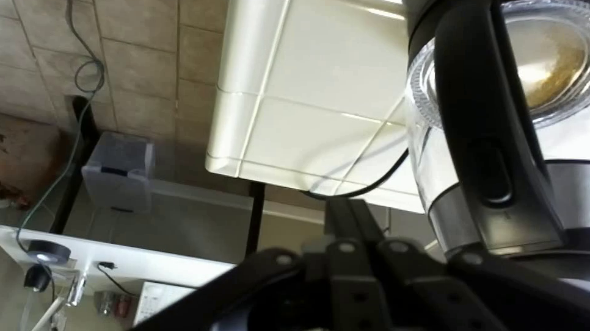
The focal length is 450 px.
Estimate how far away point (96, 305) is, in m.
2.404
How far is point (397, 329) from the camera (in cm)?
10.0
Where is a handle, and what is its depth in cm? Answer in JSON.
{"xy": [485, 115], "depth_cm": 23.4}
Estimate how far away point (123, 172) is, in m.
2.233
